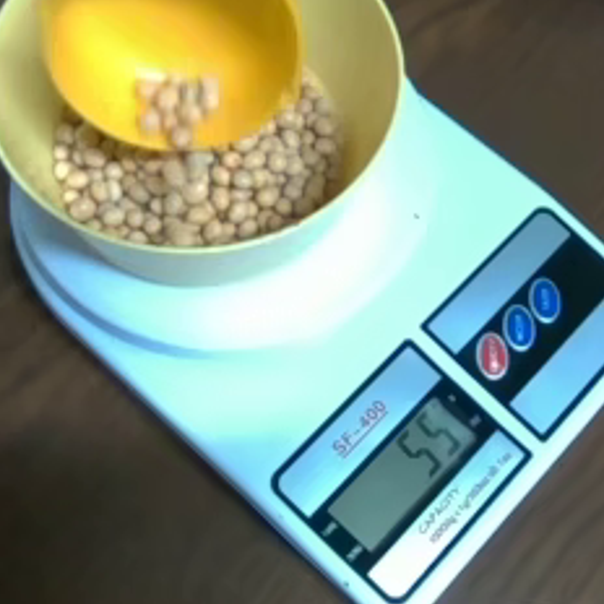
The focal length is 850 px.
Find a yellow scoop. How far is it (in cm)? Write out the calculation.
Position in the image: (173, 1)
Edge pixels: (45, 41), (300, 41)
Size in pixels = 300 − 45 = 255 px
Physical size ≈ 6.6 cm
Depth = focal length × physical size ÷ size in pixels = 850 × 6.6 ÷ 255 = 22.0 cm
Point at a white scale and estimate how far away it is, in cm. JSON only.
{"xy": [381, 378], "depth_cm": 27.4}
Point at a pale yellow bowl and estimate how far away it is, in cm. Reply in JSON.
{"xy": [357, 63], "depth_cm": 26.2}
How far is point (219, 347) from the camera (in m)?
0.265
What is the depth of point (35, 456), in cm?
27.8
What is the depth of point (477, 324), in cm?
28.5
